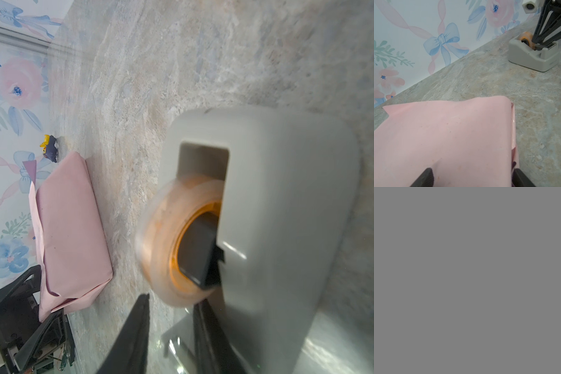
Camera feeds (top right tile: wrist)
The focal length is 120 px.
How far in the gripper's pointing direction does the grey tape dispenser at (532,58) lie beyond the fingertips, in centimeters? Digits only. 22.5
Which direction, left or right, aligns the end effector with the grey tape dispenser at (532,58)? right
